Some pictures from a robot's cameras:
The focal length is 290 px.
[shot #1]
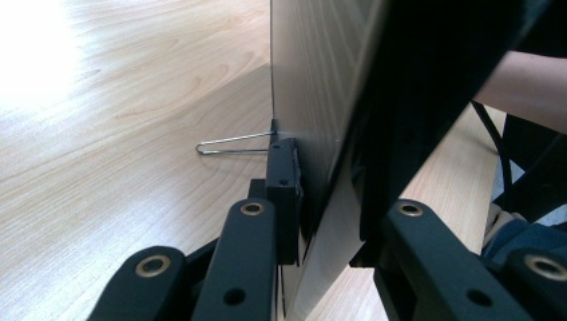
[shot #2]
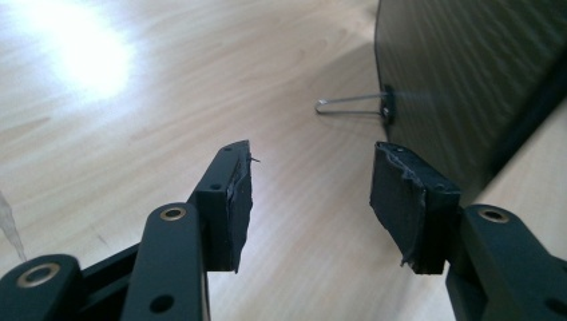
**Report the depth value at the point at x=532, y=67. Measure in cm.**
Depth: 10.1 centimeters.

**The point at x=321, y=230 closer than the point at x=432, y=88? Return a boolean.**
false

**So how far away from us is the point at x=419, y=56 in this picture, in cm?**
It's about 20.8 centimeters away.

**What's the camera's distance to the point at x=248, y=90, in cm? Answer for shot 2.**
Depth: 28.4 centimeters.

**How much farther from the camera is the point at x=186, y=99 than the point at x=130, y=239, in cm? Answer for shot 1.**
by 8.9 centimeters

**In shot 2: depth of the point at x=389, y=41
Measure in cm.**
The camera is 29.4 centimeters from the point at x=389, y=41.

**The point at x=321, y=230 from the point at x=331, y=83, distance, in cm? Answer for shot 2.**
I'd say 17.2 centimeters.

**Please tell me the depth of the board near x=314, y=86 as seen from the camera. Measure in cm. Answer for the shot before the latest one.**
It's 7.6 centimeters away.

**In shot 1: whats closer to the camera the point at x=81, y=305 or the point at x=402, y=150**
That's the point at x=402, y=150.

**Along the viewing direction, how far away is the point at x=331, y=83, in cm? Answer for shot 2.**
Estimated at 31.7 centimeters.

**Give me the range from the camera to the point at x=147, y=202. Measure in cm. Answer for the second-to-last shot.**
I'd say 22.4 centimeters.

